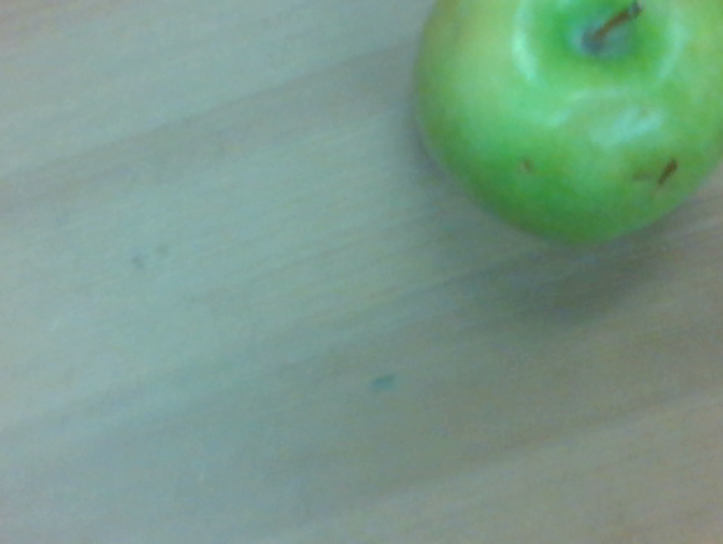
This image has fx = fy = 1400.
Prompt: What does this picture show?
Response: A green apple with a short brown stem sits on a pale wooden surface, partly cut off at the upper right of the picture.

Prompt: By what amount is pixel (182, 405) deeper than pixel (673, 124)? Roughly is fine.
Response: Looks like 5 centimetres.

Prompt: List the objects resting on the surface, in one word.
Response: Apple

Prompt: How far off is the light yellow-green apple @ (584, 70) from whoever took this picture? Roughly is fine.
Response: Approximately 28 centimetres.

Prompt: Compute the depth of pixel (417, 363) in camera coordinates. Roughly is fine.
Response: Around 33 centimetres.

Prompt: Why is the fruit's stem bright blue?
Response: The stem isn't blue; it is brown.

